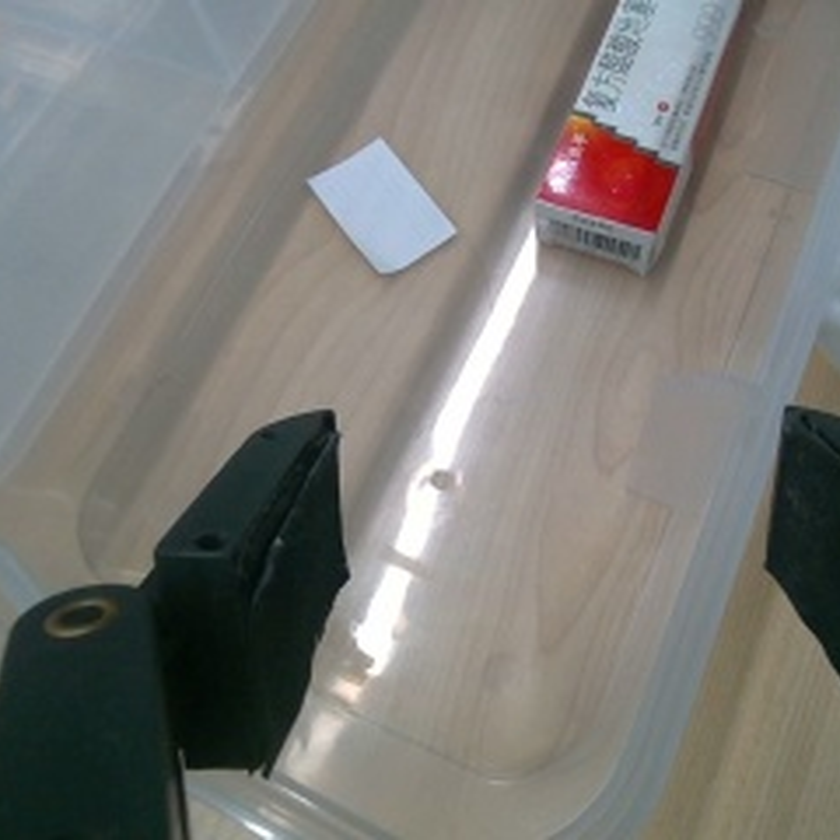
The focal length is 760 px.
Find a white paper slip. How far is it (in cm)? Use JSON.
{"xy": [393, 222], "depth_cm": 26.8}
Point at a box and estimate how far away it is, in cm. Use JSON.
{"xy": [61, 288], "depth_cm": 27.4}
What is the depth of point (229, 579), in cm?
6.9
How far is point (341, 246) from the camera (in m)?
0.27
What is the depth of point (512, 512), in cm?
23.2
